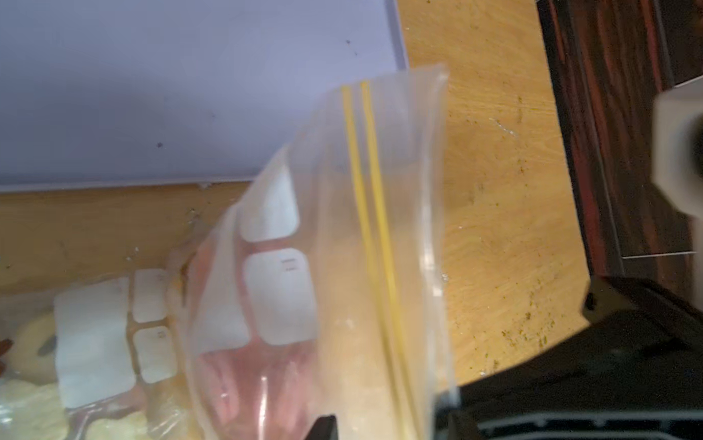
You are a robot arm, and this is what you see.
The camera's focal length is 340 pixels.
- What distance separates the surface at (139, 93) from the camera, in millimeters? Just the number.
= 227
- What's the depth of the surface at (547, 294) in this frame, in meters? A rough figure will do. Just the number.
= 0.45
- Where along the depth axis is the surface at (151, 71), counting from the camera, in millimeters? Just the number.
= 233
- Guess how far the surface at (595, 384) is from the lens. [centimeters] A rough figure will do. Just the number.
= 9
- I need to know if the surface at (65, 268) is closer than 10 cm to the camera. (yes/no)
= No.
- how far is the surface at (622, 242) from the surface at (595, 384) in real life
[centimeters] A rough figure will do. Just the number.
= 58
